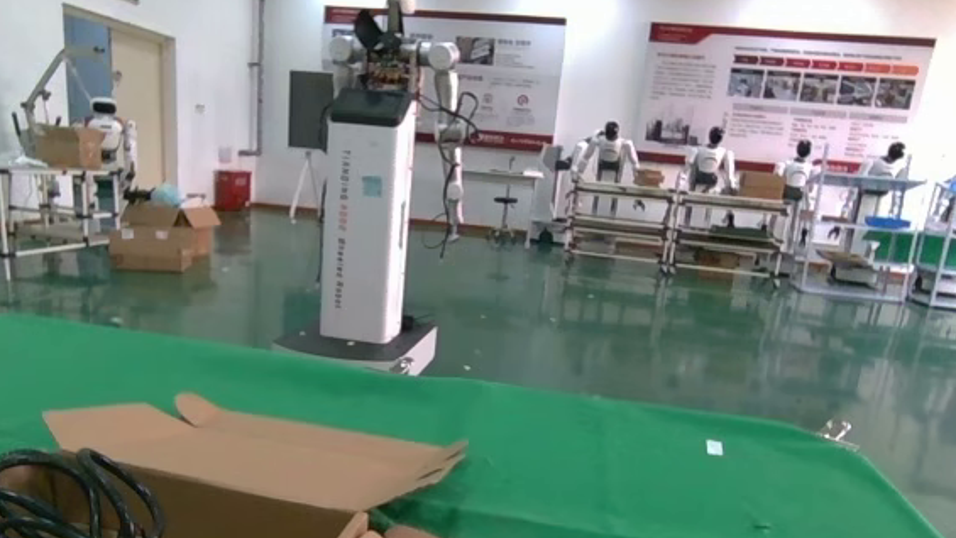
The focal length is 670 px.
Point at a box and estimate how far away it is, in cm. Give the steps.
Pixel: (68, 148)
Opposite edges: (66, 168), (69, 128)
Size in the image = √((69 − 66)² + (168 − 128)²) = 40 px
Real size ≈ 27.8 cm
Distance = focal length × real size / size in the image = 670 × 27.8 / 40 = 465.6 cm
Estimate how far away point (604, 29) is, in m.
6.173
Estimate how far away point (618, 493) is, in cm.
58.7
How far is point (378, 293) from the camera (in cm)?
259.8
